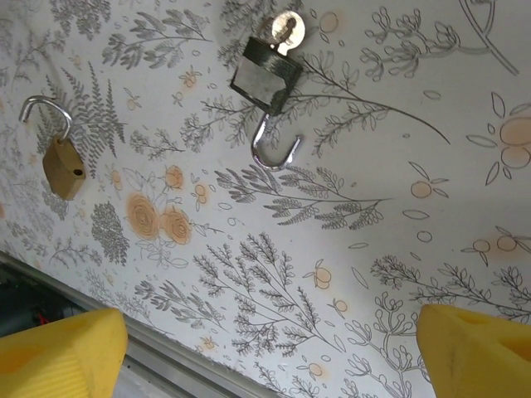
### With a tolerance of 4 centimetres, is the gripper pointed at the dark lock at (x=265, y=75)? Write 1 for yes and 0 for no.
0

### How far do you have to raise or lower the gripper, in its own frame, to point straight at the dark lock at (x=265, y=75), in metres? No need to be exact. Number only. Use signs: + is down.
-0.06

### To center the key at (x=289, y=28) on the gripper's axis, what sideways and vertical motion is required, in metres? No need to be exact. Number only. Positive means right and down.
0.01, -0.08

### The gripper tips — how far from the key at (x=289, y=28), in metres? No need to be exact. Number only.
0.14

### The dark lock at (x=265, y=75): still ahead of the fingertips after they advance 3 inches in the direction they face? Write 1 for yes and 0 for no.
1

